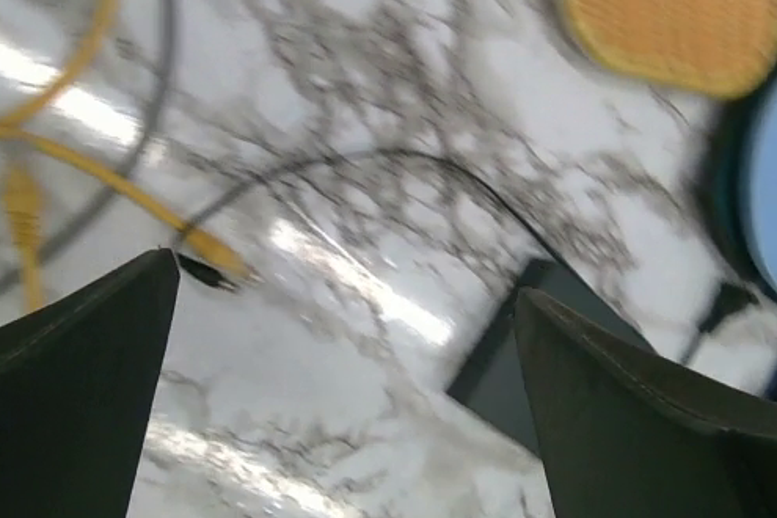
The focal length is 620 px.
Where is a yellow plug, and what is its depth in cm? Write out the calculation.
Pixel: (22, 195)
Edges: (22, 165), (24, 287)
Size in the image = √((24 - 22)² + (287 - 165)²) = 122 px
Actual size ≈ 5.3 cm
Distance from the camera = focal length · actual size / size in the image = 620 · 5.3 / 122 = 26.9 cm
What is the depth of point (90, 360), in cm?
10.4
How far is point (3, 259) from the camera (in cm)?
26.3
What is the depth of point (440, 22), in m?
0.339
